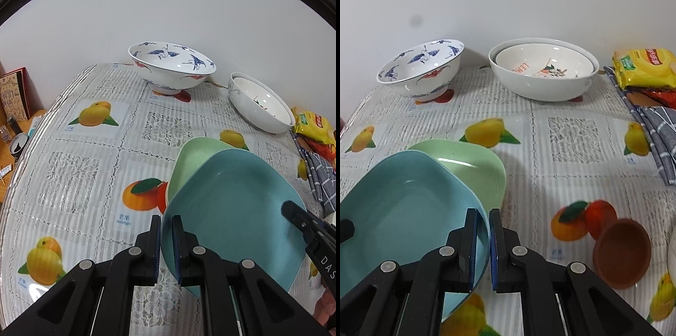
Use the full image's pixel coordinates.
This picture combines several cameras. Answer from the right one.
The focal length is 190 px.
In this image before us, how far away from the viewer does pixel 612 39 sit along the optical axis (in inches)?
12.40

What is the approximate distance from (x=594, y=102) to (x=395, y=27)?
18.22 inches

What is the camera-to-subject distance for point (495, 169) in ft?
0.633

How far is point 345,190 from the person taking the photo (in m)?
0.218

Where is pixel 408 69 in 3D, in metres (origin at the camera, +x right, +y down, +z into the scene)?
(-0.214, -0.222, 0.337)

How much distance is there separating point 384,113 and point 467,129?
0.700 feet

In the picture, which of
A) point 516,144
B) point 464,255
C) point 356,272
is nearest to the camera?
point 464,255

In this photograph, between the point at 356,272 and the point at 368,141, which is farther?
the point at 368,141

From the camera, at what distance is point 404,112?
1.026 feet

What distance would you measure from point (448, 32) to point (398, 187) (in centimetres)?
36.0

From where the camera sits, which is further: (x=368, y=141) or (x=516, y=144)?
(x=368, y=141)

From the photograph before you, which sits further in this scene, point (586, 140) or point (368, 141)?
point (368, 141)

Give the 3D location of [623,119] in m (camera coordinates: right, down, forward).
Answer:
(0.203, -0.081, 0.275)

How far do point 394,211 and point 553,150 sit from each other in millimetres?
202

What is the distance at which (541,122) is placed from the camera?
268 millimetres

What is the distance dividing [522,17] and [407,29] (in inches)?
10.30

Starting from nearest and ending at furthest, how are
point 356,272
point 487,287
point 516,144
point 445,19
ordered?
point 356,272 < point 487,287 < point 516,144 < point 445,19

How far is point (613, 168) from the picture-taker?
226mm

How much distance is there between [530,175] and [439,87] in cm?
22.0

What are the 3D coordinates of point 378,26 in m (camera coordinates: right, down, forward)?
(-0.293, -0.345, 0.273)

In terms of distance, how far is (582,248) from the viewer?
176 mm

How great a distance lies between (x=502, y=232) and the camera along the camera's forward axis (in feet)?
0.297

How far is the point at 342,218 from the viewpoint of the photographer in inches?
4.78
